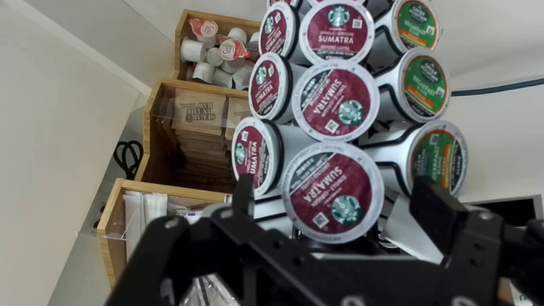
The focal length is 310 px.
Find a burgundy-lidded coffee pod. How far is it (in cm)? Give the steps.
Location: (331, 179)
Edges: (332, 142), (332, 243)
Apparent span = 243 - 142 = 101 px
Actual span ~ 5.1 cm
Distance = focal length * actual span / apparent span = 310 * 5.1 / 101 = 15.7 cm
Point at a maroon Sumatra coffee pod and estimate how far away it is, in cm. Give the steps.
Location: (335, 101)
Edges: (291, 99), (379, 101)
Apparent span = sqrt((379 - 291)**2 + (101 - 99)**2) = 88 px
Actual span ~ 4.7 cm
Distance = focal length * actual span / apparent span = 310 * 4.7 / 88 = 16.6 cm
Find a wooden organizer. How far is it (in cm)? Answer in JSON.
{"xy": [112, 245], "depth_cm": 31.4}
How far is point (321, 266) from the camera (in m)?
0.081
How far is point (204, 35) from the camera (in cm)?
44.5
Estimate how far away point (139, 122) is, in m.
0.707
